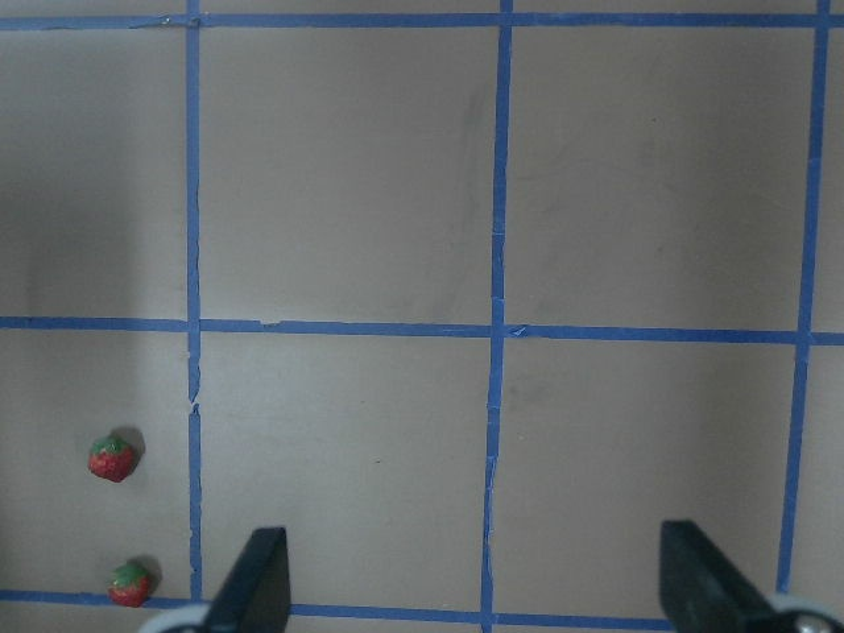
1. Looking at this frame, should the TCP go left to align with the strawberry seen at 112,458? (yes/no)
Yes.
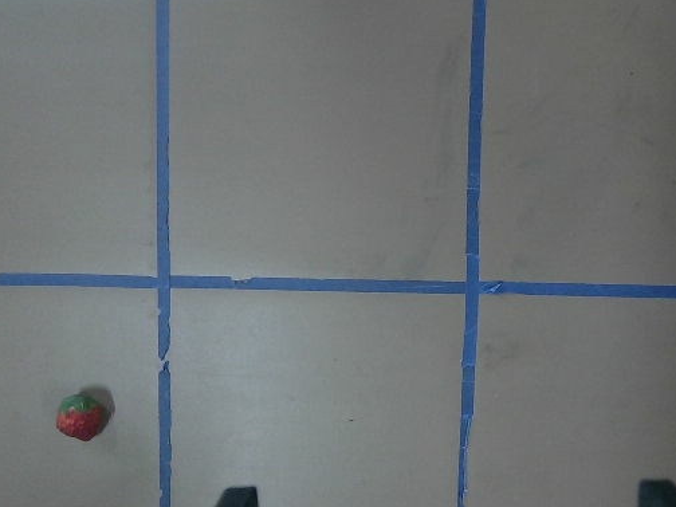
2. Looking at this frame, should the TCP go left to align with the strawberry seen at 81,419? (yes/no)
Yes.
